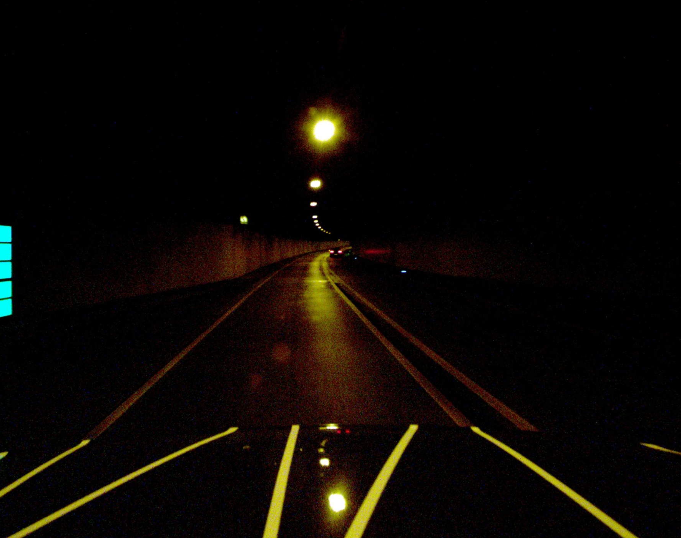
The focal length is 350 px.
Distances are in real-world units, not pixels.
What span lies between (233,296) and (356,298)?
4333mm

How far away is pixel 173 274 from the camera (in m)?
11.6

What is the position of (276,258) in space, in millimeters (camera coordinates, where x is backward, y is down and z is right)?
(-33983, -1021, -6274)

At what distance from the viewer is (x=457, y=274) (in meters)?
15.9

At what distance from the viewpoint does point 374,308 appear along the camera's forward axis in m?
9.23

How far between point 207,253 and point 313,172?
18.6 feet

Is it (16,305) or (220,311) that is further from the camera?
(220,311)

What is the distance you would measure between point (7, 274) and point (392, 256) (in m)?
22.7

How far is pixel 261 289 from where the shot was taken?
555 inches

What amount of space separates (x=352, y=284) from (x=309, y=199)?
1114 centimetres

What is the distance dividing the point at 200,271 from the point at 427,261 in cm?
1124

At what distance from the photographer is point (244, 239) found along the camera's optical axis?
18.9 meters

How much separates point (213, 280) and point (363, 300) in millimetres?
7124

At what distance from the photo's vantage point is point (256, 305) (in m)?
10.4

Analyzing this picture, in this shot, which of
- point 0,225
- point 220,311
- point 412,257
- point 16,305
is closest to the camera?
point 0,225

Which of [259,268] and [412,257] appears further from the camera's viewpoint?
[259,268]

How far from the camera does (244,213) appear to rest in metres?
18.7

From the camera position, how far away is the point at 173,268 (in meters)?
11.6

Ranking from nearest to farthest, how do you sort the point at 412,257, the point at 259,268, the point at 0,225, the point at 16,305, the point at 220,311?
the point at 0,225
the point at 16,305
the point at 220,311
the point at 412,257
the point at 259,268

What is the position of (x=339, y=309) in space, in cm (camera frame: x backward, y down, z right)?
(-910, 104, -3)

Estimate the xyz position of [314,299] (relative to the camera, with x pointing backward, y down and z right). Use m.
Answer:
(-10.81, 0.95, -0.79)

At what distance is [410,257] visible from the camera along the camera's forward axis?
71.4 feet
